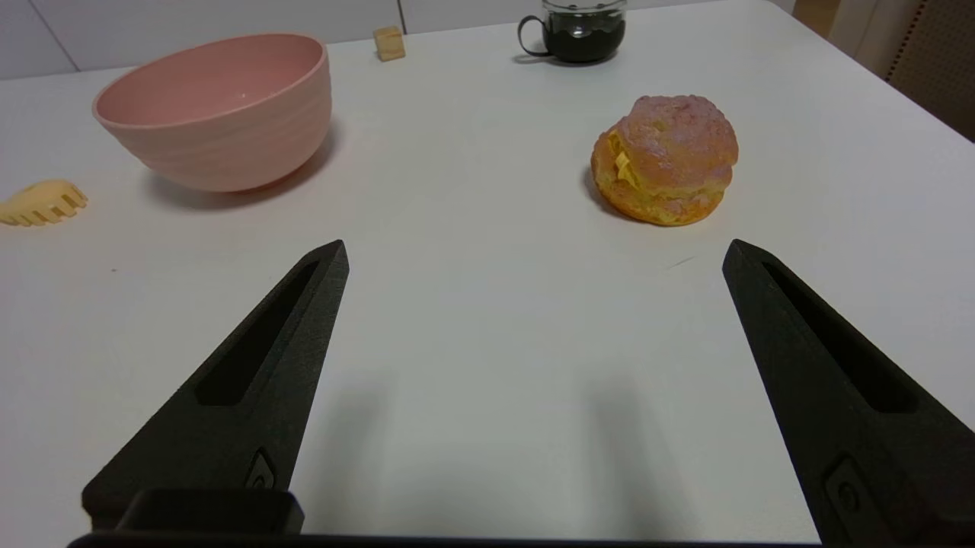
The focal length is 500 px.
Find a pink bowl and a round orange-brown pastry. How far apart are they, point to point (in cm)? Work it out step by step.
Pink bowl: pixel (255, 107), depth ≈ 28.2 cm
Round orange-brown pastry: pixel (665, 154), depth ≈ 25.3 cm
Difference in the image plane ≈ 22.7 cm
Depth difference = 28.2 - 25.3 = 2.9 cm
Total distance = √(difference in the image plane² + depth difference²) = √(22.7² + 2.9²) = 22.9 cm
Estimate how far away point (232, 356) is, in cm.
8.3
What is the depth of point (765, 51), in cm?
44.2
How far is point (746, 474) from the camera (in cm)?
17.8
